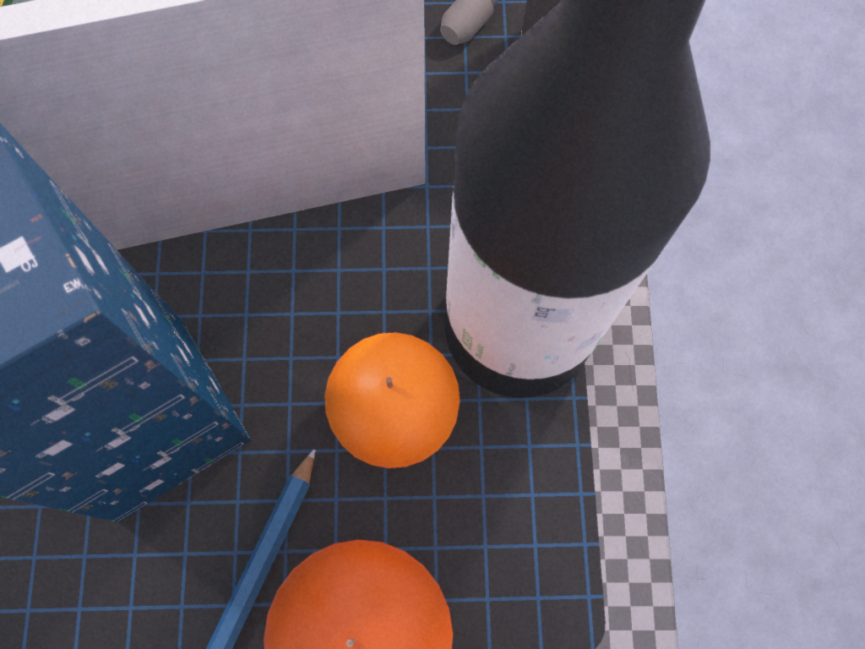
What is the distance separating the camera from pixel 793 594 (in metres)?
1.11

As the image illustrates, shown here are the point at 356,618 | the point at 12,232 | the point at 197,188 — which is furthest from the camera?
the point at 197,188

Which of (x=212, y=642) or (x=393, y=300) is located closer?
(x=212, y=642)

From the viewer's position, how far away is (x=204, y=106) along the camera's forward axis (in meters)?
0.34

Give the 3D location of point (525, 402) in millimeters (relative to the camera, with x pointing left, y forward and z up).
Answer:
(-46, 417, -39)

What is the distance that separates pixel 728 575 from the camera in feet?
3.66

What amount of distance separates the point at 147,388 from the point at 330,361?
148mm

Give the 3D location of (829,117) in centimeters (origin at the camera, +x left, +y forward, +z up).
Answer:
(-62.6, 132.3, 32.5)

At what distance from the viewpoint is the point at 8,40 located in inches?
11.07

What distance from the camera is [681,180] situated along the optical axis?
23.1cm

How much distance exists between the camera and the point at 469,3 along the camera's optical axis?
0.46 metres

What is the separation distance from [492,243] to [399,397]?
0.392ft

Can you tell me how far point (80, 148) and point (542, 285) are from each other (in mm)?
207

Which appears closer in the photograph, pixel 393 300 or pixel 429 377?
pixel 429 377

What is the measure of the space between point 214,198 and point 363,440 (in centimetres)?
14.5

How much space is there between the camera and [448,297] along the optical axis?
371 mm

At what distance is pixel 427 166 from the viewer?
456 millimetres

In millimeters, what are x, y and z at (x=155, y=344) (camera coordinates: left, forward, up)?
(94, 285, -7)

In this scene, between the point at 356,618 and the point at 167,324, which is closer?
the point at 356,618

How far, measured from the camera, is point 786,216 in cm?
127.2

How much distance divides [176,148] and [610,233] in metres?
0.21

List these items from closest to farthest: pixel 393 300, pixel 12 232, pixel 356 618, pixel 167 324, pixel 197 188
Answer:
pixel 12 232, pixel 356 618, pixel 167 324, pixel 197 188, pixel 393 300

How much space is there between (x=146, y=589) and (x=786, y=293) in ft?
3.54
